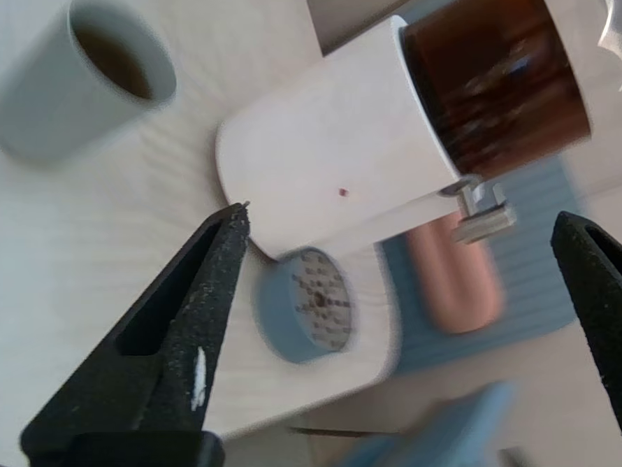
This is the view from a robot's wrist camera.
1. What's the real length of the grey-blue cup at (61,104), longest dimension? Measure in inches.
5.1 inches
